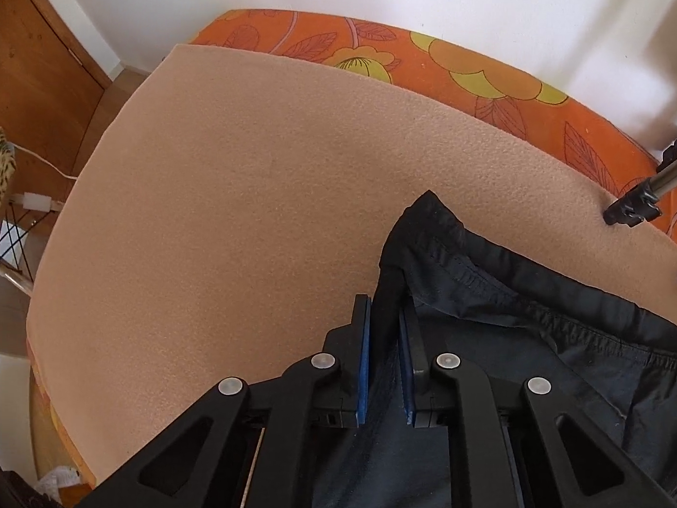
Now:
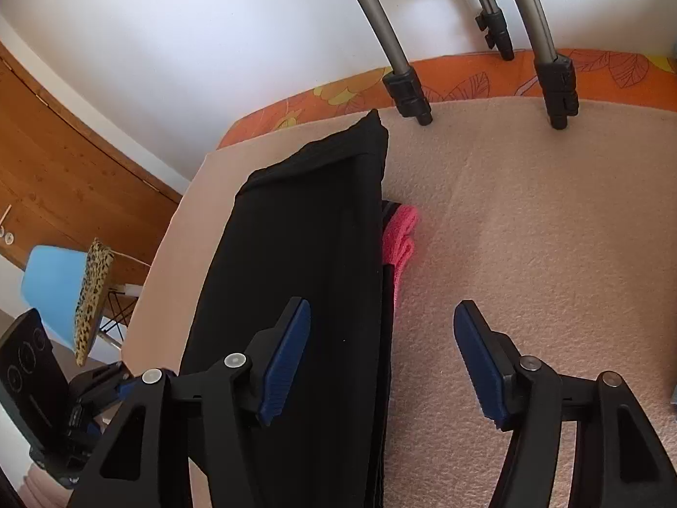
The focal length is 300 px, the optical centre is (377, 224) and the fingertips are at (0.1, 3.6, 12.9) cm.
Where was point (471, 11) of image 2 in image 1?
[669, 120]
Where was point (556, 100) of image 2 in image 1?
out of view
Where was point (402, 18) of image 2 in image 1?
[616, 68]
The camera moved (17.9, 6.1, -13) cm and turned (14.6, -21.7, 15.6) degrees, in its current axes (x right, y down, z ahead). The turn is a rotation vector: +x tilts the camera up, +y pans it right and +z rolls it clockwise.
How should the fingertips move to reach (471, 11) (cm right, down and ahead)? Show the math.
Match in image 1: (669, 120)
Lens distortion: too large to triangulate
Depth ≈ 20.9 cm
Right of the camera ≈ 8.4 cm
Down from the camera ≈ -19.1 cm
From the fingertips = (right, down, depth) − fingertips = (8.4, -19.1, 20.9) − (0.1, 3.6, 12.9) = (8.3, -22.7, 8.0) cm
Between the fingers? no
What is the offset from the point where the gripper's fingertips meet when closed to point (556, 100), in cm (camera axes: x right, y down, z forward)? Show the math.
Match in image 1: out of view, so can't triangulate
Depth ≈ 14.7 cm
Right of the camera ≈ 10.9 cm
Down from the camera ≈ -7.6 cm
From the fingertips = (right, down, depth) − fingertips = (10.9, -7.6, 14.7) − (0.1, 3.6, 12.9) = (10.8, -11.2, 1.8) cm
Between the fingers? no
